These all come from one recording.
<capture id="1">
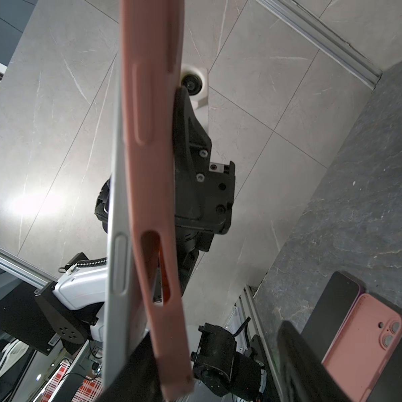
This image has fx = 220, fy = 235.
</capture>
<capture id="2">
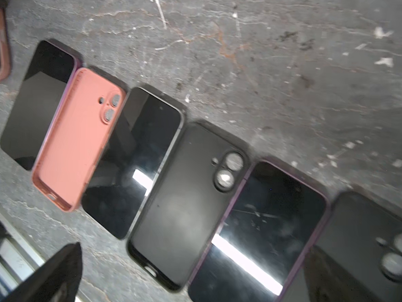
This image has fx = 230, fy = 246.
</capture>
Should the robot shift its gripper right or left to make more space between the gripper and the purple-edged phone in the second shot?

left

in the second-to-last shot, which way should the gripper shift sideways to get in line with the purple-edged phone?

right

